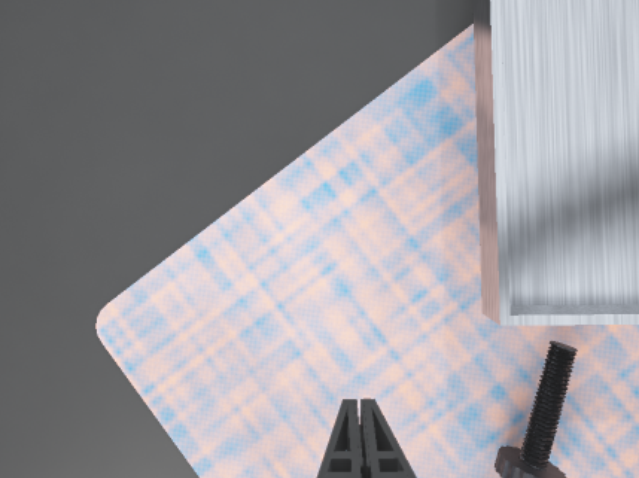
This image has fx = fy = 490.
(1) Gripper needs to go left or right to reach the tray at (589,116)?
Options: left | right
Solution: right
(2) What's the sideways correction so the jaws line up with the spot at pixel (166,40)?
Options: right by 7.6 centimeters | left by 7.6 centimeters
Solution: left by 7.6 centimeters
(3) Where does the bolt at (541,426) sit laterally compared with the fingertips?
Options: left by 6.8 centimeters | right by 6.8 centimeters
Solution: right by 6.8 centimeters
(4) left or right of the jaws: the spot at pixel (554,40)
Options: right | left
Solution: right
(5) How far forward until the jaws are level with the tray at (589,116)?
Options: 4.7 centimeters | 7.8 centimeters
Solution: 7.8 centimeters
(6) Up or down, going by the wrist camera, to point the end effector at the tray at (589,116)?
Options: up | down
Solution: up
